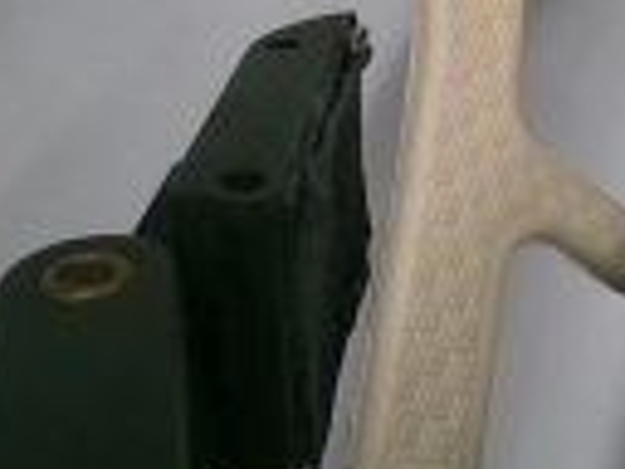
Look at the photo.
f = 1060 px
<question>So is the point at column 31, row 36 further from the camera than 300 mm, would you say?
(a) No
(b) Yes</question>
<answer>a</answer>
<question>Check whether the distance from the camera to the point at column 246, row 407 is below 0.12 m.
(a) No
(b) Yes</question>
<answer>b</answer>
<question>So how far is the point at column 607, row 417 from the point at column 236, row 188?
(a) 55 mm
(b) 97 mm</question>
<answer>b</answer>
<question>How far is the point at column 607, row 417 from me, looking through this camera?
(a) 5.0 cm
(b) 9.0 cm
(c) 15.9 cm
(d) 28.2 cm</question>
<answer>c</answer>
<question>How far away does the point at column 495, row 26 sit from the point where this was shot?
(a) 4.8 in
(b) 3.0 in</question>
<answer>b</answer>
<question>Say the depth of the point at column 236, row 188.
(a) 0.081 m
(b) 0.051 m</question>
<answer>a</answer>
